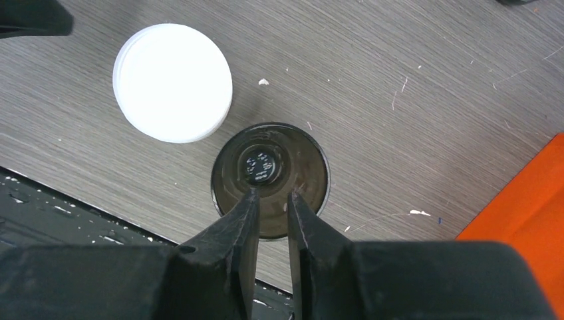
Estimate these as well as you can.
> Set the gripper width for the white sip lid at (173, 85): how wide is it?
Around 9.3 centimetres
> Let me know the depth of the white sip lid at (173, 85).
Around 22.6 centimetres
